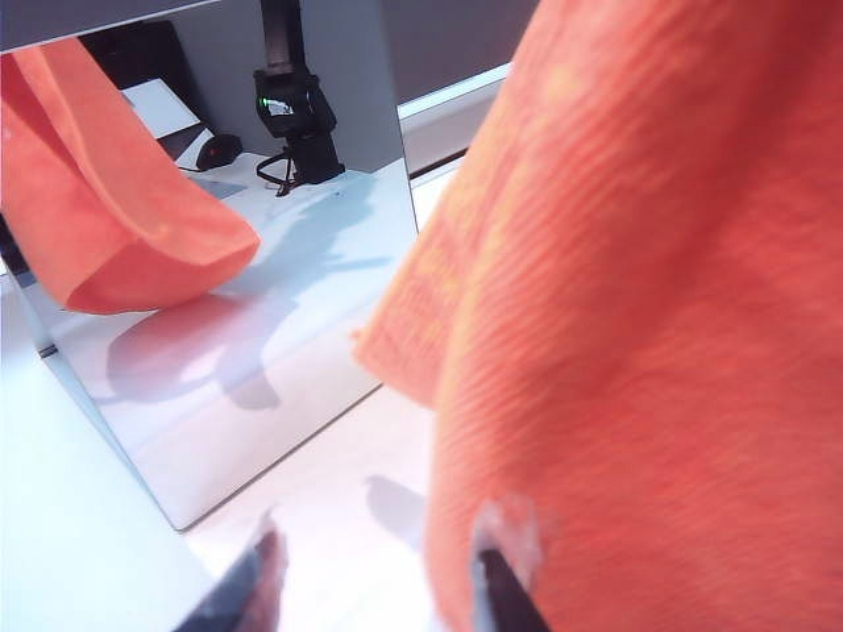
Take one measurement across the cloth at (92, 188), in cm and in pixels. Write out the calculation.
True size ≈ 6.4 cm
Opposite edges: (23, 254), (150, 135)
Size in pixels = √((150 − 23)² + (254 − 135)²) = 174 px
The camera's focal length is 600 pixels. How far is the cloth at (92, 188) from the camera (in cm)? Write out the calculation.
Depth = focal length × true size ÷ size in pixels = 600 × 6.4 ÷ 174 = 22.1 cm
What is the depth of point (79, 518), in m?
0.328
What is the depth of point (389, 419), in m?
0.367
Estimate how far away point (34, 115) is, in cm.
20.5
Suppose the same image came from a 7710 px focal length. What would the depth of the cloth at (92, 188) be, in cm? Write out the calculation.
Depth = focal length × true size ÷ size in pixels = 7710 × 6.4 ÷ 174 = 283.6 cm
